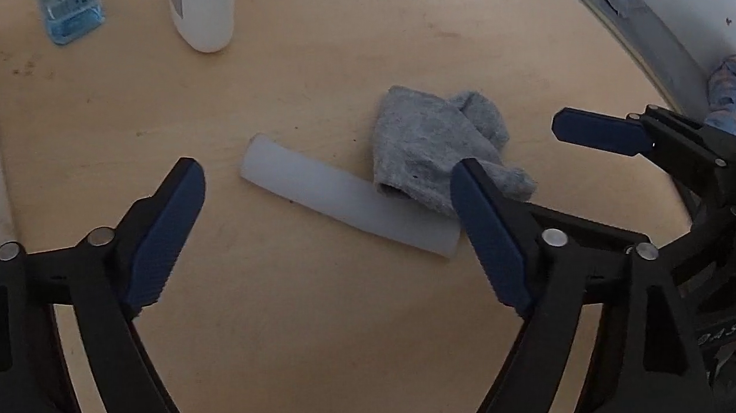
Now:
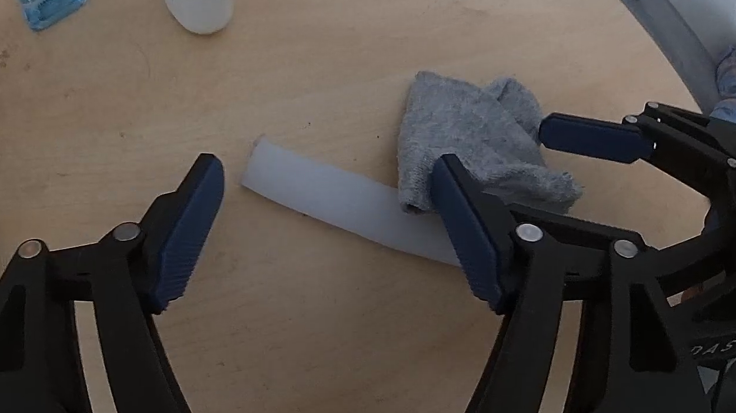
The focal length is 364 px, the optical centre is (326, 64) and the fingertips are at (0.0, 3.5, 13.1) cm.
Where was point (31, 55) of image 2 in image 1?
[54, 66]
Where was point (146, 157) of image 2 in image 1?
[159, 152]
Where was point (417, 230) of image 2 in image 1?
[388, 216]
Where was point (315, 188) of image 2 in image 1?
[301, 178]
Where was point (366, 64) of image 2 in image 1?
[350, 76]
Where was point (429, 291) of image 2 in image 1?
[400, 268]
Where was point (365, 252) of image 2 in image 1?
[343, 234]
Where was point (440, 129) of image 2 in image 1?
[409, 129]
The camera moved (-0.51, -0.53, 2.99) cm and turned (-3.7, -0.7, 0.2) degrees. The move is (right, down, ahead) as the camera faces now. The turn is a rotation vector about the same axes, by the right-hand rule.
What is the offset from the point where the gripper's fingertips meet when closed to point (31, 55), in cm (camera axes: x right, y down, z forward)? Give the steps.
In image 1: (54, 66)
Lens distortion: too large to triangulate
Depth by eye ~ 14.3 cm
Right of the camera ~ -15.4 cm
Down from the camera ~ -0.5 cm
Offset = (right, down, depth) - fingertips = (-15.4, -0.5, 14.3) - (0.0, 3.5, 13.1) = (-15.4, -4.0, 1.2) cm
Between the fingers? no
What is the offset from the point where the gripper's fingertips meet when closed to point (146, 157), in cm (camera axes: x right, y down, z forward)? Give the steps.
In image 1: (159, 152)
Lens distortion: noticeable, but triangulation still works here
Corrected for the turn = (159, 152) rotated by (3.7, 0.7, -0.2) degrees = (167, 128)
Disparity in y = 128 - 157 = -29 px
Pixels from centre = 128 - 64 = 64 px
Depth = (focal length * move down - pixels from centre * move ahead) / disparity = (364 * (-0.53) - 64 * 2.99) / (-29) = (-192.92 - 191.36) / (-29) = -384.28 / (-29) = 13.3 cm
Right of the camera ~ -7.5 cm
Down from the camera ~ 3.8 cm
Offset = (right, down, depth) - fingertips = (-7.5, 3.8, 13.3) - (0.0, 3.5, 13.1) = (-7.5, 0.3, 0.2) cm
Between the fingers? no
